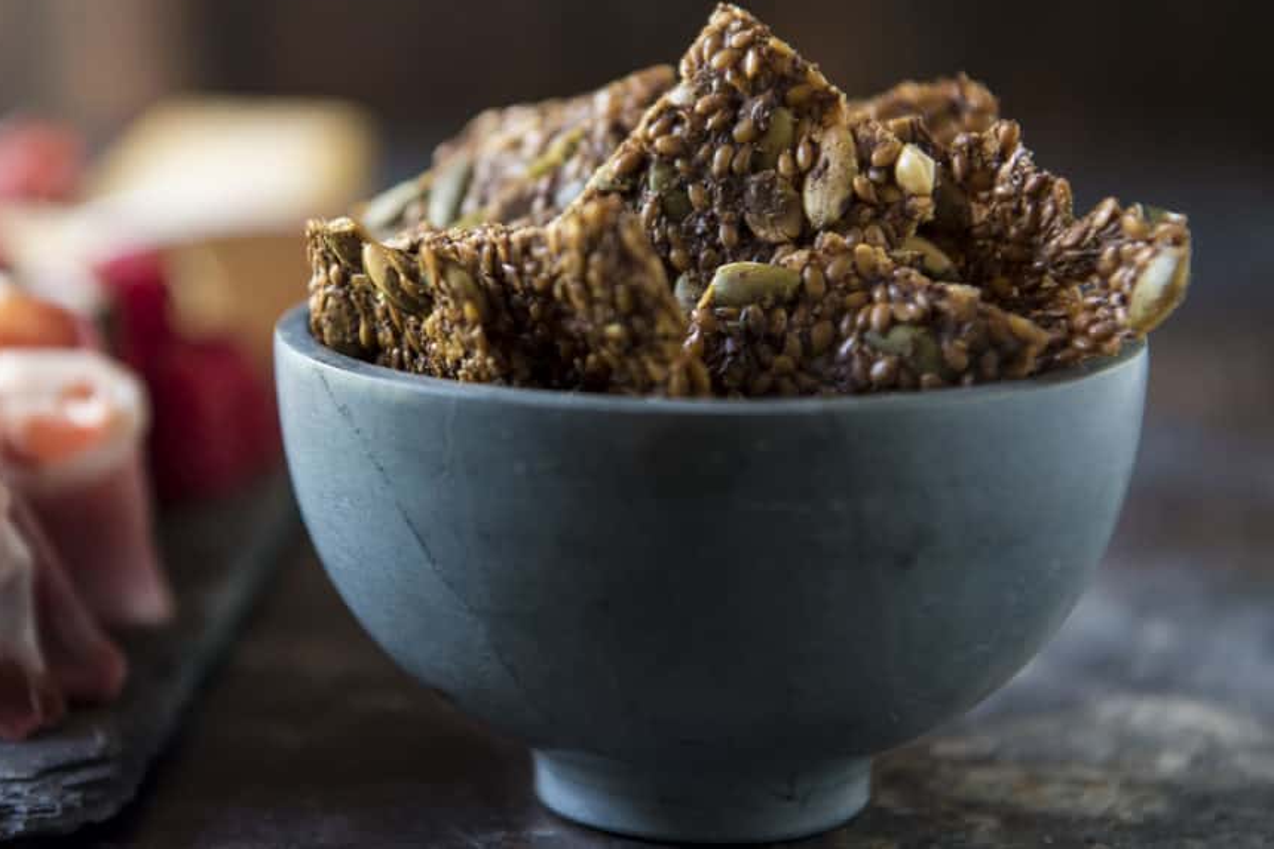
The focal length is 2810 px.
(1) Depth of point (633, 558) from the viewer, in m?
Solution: approx. 0.333 meters
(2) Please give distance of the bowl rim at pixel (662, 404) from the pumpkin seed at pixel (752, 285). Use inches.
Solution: approx. 0.9 inches
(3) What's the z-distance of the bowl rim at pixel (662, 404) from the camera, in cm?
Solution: approx. 32.7 centimeters
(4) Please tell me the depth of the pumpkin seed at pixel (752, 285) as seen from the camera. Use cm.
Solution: approx. 34.2 centimeters
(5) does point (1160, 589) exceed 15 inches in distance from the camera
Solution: yes
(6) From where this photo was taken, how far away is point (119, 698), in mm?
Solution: approx. 411 millimeters
